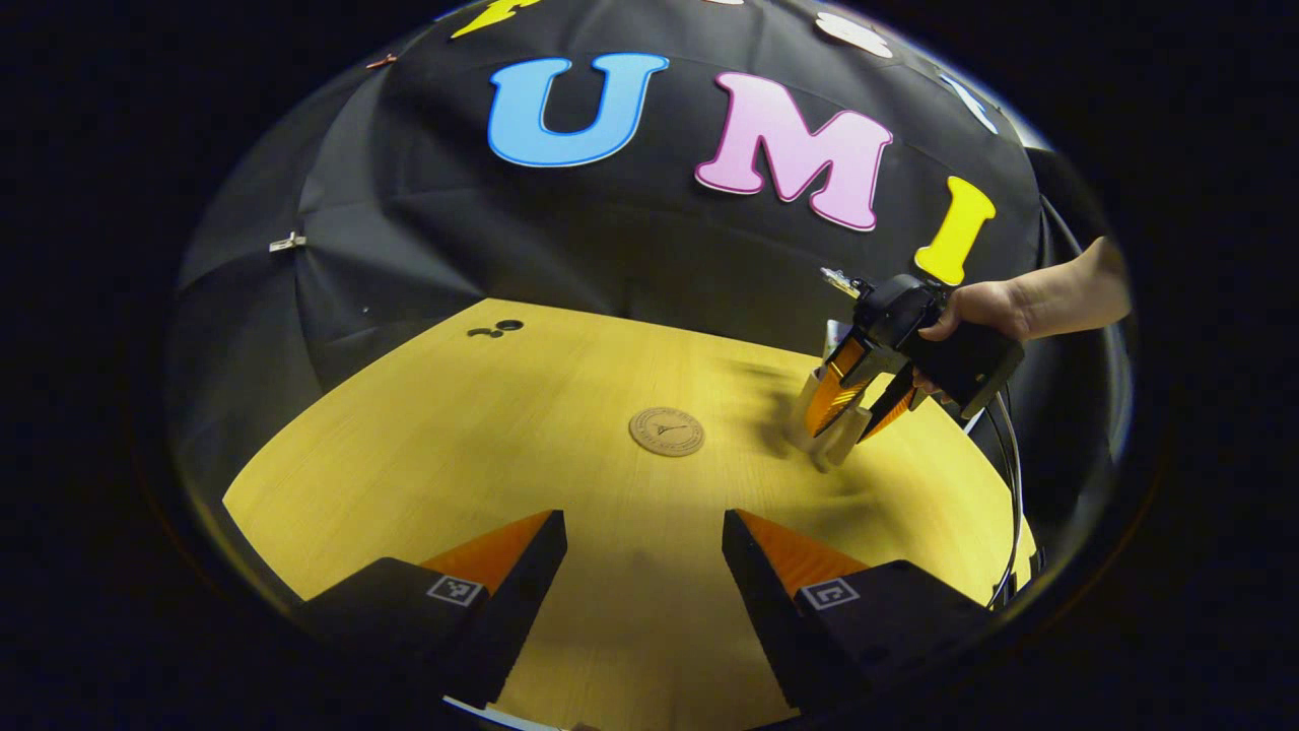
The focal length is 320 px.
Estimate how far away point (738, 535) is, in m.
0.123
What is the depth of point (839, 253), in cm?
51.1
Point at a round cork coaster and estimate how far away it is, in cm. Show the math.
Pixel: (665, 427)
Edge pixels: (629, 425), (703, 437)
Apparent size = √((703 - 629)² + (437 - 425)²) = 75 px
Actual size ≈ 8.8 cm
Depth = focal length · actual size / apparent size = 320 · 8.8 / 75 = 37.5 cm
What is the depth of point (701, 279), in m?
0.587
